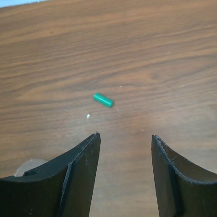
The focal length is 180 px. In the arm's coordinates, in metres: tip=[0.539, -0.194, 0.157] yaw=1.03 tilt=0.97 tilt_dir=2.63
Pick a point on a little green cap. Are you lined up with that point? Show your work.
Little green cap: pixel (103, 100)
Where the gripper would land if it went straight down: (132, 135)
Error right in the image ≈ -0.045 m
Error up in the image ≈ 0.055 m
Image right, in the arm's axes = (cos(yaw), sin(yaw)) = (cos(1.03), sin(1.03)) = (0.515, 0.857)
Image up, in the arm's axes = (-sin(yaw), cos(yaw)) = (-0.857, 0.515)
Move = error right × image right + error up × image up = -0.045 × (0.515, 0.857) + 0.055 × (-0.857, 0.515) = (-0.070, -0.010) m
Target = tip + move = (0.539, -0.194) + (-0.070, -0.010) = (0.469, -0.204) m
Length of the move = √((-0.070)² + (-0.010)²) = 0.071 m
Lined up (within 0.02 m)? 0.071 ≥ 0.02, so no
